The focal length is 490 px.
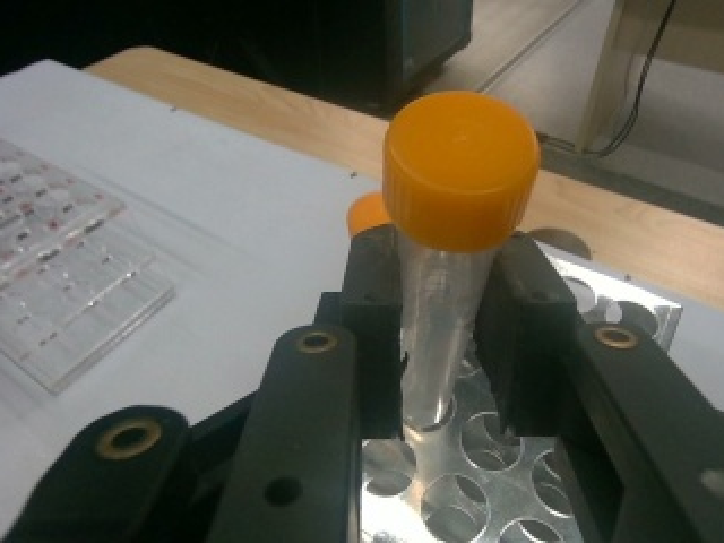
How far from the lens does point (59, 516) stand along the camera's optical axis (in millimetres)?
51

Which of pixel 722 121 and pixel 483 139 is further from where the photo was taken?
pixel 722 121

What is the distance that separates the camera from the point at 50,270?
27.7cm

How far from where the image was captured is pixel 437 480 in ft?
0.472

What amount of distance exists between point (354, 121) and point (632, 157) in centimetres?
136.4

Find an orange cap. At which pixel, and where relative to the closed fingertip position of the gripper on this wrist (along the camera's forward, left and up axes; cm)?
(455, 216), offset (-5.2, 0.7, 1.3)

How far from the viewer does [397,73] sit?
1.576 meters

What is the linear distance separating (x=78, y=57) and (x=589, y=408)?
3.815 feet

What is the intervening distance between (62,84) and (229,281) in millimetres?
344

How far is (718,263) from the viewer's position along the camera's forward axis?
12.23 inches

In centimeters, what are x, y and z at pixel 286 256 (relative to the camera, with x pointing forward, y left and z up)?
(31.9, 4.7, 0.9)

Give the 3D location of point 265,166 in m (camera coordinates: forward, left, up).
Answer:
(0.388, 0.073, 0.081)

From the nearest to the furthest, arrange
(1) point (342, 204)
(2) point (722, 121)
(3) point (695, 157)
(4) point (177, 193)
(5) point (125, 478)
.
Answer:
(5) point (125, 478), (1) point (342, 204), (4) point (177, 193), (3) point (695, 157), (2) point (722, 121)

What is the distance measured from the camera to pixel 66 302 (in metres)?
0.263

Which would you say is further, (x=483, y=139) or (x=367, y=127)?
(x=367, y=127)

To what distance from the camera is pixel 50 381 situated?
10.53 inches

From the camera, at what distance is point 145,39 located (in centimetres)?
110.7

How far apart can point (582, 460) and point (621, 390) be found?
0.018 meters
